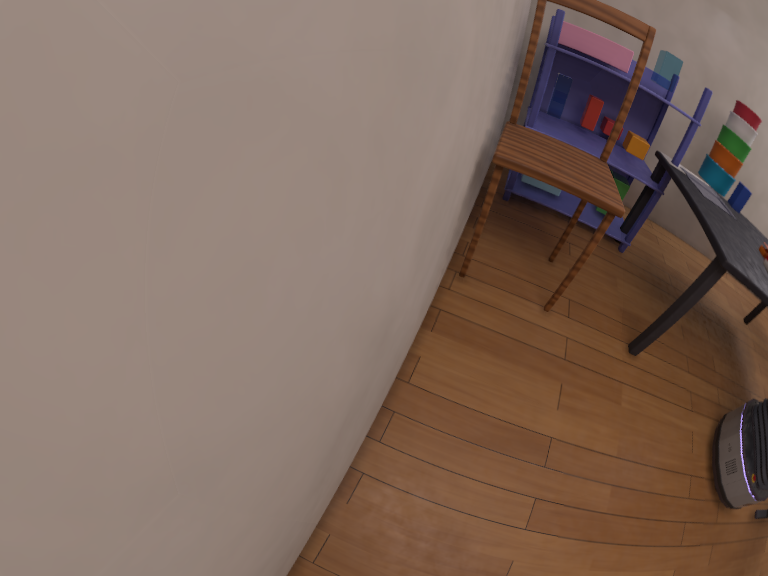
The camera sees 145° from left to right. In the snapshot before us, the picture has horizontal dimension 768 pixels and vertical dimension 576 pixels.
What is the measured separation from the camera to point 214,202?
0.091 m

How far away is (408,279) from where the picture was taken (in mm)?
520

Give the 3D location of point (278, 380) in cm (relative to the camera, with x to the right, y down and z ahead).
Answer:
(-7.1, 6.2, 19.0)

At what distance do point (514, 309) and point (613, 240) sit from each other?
117.6 centimetres

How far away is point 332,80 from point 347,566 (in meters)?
1.090

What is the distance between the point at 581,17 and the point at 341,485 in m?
2.950

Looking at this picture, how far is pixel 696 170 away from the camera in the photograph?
1.408m

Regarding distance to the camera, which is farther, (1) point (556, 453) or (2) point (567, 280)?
(2) point (567, 280)

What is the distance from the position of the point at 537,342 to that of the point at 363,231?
1197 millimetres

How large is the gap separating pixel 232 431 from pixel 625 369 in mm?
1590

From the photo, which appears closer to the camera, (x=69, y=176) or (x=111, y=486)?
(x=69, y=176)

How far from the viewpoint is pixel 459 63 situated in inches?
11.83

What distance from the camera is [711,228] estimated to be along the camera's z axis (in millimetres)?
677

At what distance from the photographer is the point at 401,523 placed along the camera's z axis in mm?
751

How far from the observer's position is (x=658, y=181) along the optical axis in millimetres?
1237

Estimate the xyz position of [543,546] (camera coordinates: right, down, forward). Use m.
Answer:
(0.544, 0.882, 0.668)

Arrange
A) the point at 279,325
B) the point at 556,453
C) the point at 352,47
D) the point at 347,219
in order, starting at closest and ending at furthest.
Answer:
the point at 352,47 → the point at 279,325 → the point at 347,219 → the point at 556,453

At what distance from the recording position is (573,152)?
0.999m

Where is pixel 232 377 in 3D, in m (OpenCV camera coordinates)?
(-0.078, 0.046, 0.138)

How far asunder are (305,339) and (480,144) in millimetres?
917

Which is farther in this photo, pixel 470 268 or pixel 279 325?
pixel 470 268

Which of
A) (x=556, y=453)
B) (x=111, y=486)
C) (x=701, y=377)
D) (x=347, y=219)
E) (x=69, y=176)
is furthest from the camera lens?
(x=701, y=377)

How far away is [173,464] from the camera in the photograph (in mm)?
105
